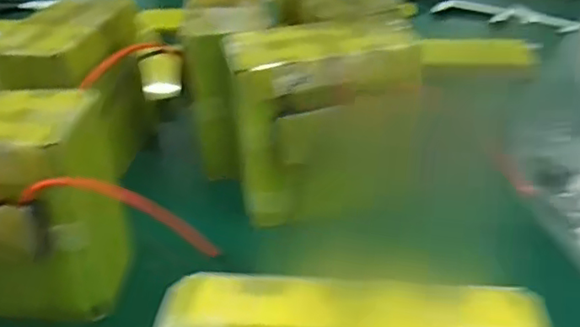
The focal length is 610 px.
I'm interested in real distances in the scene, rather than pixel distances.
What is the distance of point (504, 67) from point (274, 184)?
0.224 m

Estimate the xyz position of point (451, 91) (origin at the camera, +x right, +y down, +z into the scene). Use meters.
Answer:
(0.140, -0.063, 0.528)

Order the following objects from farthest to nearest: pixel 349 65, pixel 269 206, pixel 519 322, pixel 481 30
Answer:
pixel 481 30 → pixel 269 206 → pixel 349 65 → pixel 519 322

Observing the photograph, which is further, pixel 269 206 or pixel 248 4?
pixel 248 4

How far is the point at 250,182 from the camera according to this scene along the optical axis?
19.02 inches

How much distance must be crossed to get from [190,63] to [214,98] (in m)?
0.043

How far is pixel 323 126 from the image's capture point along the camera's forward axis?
0.459 metres

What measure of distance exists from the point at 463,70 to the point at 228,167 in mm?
218

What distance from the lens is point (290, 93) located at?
0.443m

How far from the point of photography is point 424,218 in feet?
1.674

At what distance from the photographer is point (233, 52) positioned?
44.9cm

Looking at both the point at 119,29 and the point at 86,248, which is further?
the point at 119,29

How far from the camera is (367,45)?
1.489 ft

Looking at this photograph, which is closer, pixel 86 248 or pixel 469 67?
pixel 86 248

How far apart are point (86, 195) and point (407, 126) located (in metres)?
0.239

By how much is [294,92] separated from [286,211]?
102 millimetres

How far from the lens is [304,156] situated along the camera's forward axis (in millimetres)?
467

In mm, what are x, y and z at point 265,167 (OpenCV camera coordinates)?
(-19, 3, 472)

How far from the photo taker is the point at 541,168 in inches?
20.30

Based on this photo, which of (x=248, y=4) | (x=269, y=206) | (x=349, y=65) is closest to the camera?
(x=349, y=65)

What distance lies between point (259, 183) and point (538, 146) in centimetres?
24.0

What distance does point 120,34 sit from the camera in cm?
58.0

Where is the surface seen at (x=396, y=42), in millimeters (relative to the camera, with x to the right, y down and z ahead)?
(79, -90, 450)
